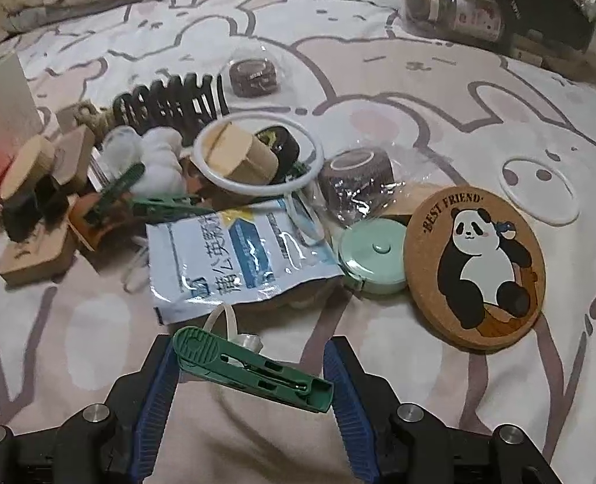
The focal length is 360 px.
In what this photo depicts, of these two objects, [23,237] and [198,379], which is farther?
[23,237]

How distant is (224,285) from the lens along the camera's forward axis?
0.174 metres

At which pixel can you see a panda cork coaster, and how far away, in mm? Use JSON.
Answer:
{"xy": [474, 260], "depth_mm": 182}

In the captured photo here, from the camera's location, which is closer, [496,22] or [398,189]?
[398,189]

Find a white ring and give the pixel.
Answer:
(258, 156)

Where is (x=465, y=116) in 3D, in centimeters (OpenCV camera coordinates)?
(16.9, -12.4, 31.5)

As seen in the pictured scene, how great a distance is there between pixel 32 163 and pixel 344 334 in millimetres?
265

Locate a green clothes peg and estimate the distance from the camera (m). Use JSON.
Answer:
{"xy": [249, 368], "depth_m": 0.102}

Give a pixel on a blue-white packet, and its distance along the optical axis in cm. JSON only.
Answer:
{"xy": [238, 260], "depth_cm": 18.4}

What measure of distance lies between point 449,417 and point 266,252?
0.413ft

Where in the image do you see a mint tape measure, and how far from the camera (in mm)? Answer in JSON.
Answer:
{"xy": [372, 260], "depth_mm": 196}

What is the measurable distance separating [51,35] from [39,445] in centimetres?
89.8

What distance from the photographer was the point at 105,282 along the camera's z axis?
20.3 cm

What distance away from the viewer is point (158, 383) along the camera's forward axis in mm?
82

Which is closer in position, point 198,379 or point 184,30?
point 198,379

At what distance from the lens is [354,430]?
0.080 meters

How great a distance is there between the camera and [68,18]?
26.48 inches

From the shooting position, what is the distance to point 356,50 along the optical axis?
0.416 metres

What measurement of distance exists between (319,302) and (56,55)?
675mm

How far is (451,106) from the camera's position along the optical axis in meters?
0.329

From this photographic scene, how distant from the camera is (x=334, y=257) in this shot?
7.55 inches

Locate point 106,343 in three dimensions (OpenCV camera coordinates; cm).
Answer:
(-10.6, 5.7, 17.4)
